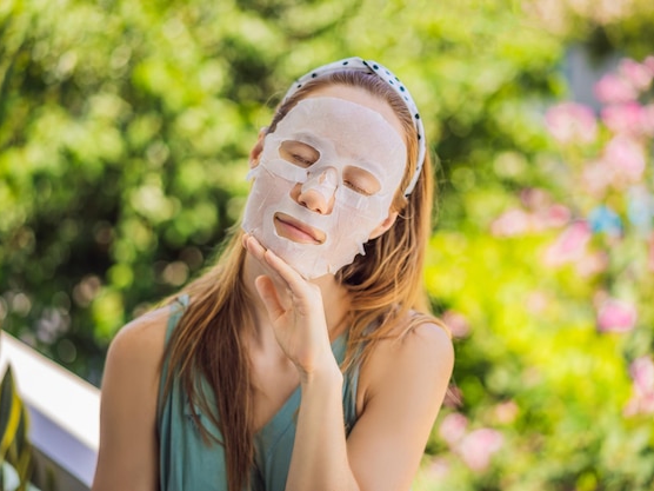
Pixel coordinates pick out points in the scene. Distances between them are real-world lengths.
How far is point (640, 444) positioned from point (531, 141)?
0.95 metres

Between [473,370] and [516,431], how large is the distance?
0.63 feet

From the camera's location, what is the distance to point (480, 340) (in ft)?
7.56

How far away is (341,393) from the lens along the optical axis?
1.04 meters

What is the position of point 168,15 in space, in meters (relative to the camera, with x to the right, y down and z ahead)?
(-0.47, -0.68, 2.63)

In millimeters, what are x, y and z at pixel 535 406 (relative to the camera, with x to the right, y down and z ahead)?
(530, 409, 2231)

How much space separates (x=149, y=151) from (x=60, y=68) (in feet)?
1.17

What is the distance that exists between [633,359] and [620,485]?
1.09 feet

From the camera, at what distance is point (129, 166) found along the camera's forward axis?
2.65m

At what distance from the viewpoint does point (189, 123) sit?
2.55 metres

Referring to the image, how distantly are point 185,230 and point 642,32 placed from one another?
151 centimetres

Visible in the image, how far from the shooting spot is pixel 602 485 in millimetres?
2144

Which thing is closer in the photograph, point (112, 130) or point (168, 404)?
point (168, 404)

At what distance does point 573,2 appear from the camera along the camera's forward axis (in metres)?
2.68

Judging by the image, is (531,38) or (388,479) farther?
(531,38)

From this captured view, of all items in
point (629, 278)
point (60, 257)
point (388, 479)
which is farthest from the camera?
point (60, 257)

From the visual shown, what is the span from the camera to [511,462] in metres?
2.23

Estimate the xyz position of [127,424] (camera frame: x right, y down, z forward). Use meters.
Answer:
(-0.25, 0.23, 1.13)

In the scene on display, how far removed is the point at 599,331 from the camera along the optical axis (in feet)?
7.68

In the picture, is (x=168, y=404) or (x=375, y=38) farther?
(x=375, y=38)

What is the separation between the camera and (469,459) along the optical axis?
2.26m

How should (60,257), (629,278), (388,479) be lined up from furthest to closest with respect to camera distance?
(60,257) → (629,278) → (388,479)

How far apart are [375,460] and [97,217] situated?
198 centimetres
